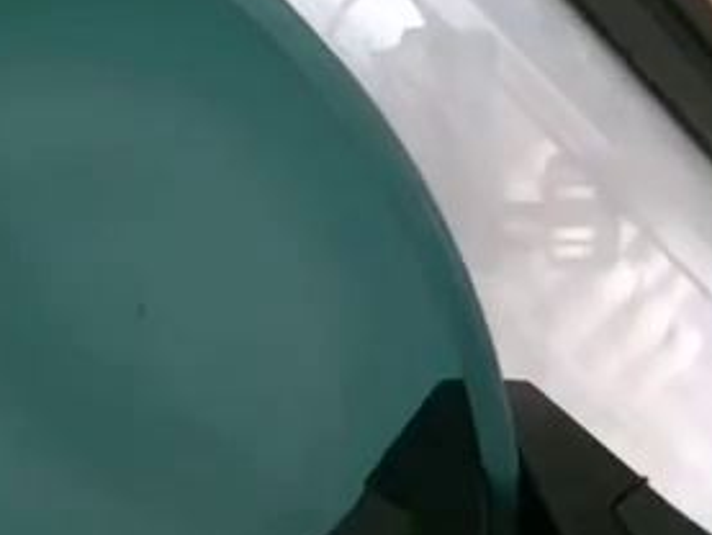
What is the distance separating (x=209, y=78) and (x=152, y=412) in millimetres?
56

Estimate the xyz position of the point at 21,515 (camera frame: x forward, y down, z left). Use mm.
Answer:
(141, 42, 56)

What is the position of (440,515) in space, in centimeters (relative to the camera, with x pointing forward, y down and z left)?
(6.8, 2.0, -0.7)

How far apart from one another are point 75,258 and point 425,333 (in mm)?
57

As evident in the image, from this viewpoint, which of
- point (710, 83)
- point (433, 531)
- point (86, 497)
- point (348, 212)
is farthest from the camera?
point (710, 83)

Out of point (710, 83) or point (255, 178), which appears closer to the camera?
point (255, 178)

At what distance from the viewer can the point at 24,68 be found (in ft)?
0.38

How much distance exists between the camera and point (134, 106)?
11.5 centimetres

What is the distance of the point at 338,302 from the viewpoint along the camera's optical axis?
11.8 cm

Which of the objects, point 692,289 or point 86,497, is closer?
point 86,497

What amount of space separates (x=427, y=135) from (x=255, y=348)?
0.284 feet

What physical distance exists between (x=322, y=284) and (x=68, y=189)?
0.134ft

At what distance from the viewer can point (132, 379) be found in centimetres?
13.5

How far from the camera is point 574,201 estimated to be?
0.631 feet

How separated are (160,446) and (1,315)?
0.03 m

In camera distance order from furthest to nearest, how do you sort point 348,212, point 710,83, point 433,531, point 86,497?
point 710,83
point 86,497
point 348,212
point 433,531

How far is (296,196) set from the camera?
114mm

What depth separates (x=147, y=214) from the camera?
0.405ft

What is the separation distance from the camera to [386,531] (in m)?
0.07

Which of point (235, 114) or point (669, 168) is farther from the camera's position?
point (669, 168)

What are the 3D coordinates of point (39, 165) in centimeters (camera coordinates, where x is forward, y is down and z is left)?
(12.4, -1.5, 4.6)

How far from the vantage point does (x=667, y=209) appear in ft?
0.63
